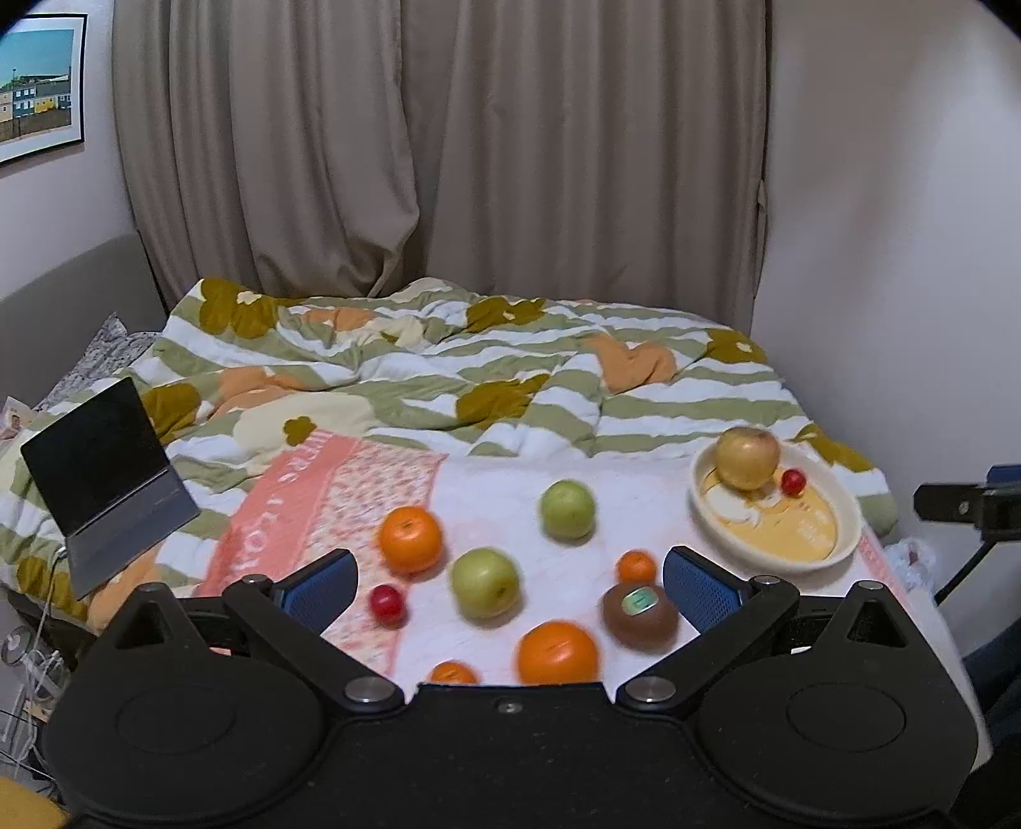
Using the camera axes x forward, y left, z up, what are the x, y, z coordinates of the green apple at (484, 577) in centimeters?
(34.3, 2.0, -9.8)
